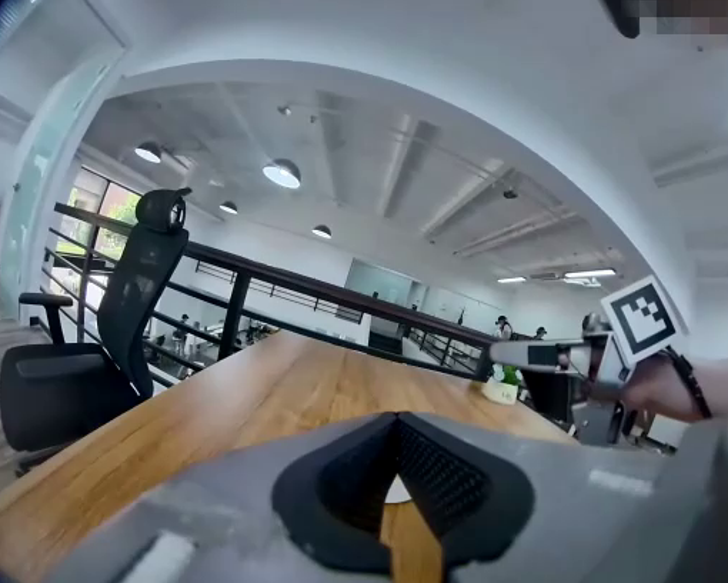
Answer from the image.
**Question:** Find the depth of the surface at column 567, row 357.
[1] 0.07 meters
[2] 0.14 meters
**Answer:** 2

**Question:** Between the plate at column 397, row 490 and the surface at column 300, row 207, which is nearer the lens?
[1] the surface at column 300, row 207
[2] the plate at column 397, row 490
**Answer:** 2

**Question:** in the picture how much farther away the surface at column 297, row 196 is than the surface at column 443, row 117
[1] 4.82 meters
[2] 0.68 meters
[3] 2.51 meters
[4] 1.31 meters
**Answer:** 1

